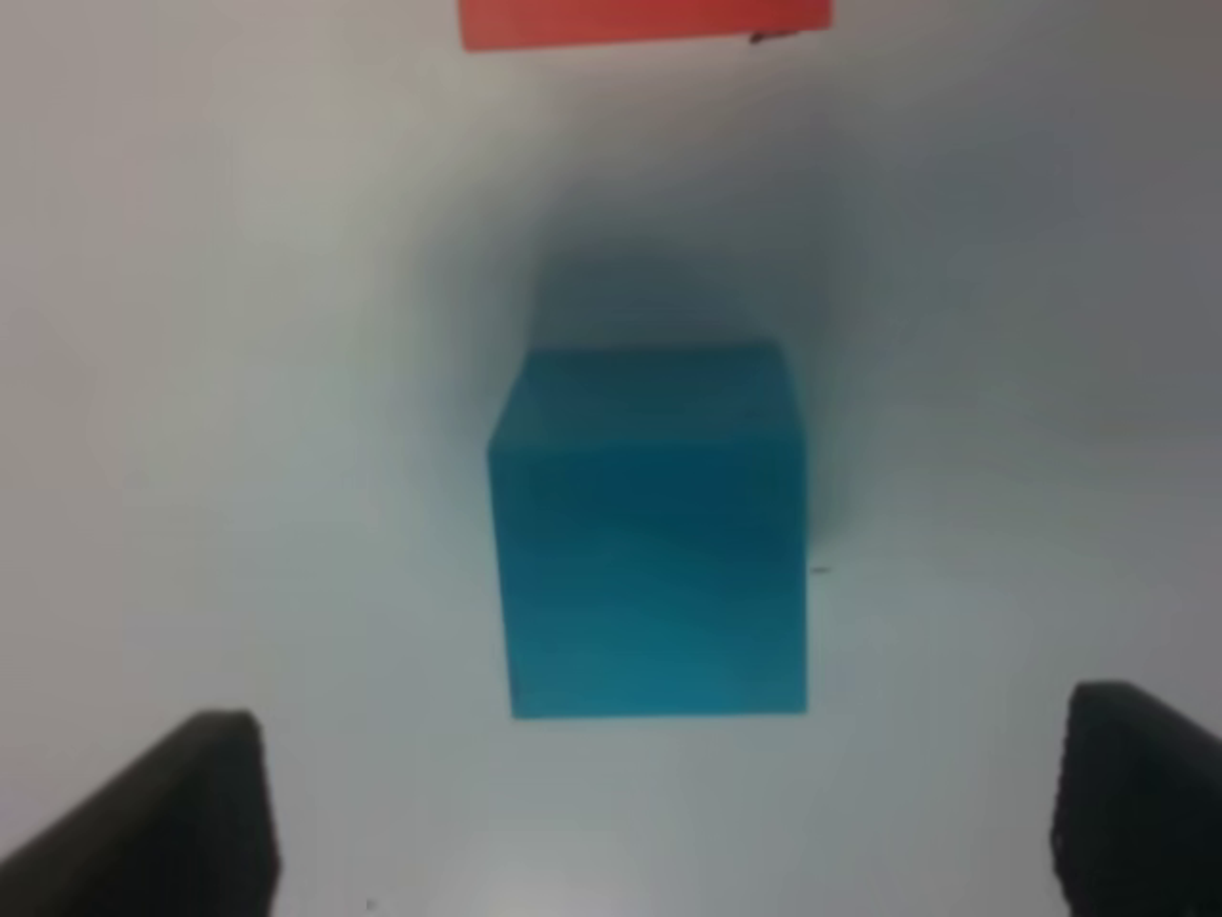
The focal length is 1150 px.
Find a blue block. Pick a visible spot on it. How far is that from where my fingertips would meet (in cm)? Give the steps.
Where the fingertips would meet: at (651, 760), depth ≈ 12.0 cm
Blue block: at (646, 469), depth ≈ 14.4 cm
Ahead = object depth - fingertip depth = 14.4 - 12.0 = 2.4 cm
Right of the fingertips ≈ 0.0 cm
Down from the fingertips ≈ -3.0 cm
Distance = √(ahead² + right² + down²) = √(2.4² + 0.0² + (-3.0)²) = 3.8 cm
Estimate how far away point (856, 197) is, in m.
0.169
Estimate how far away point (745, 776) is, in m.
0.207
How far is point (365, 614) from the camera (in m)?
0.199
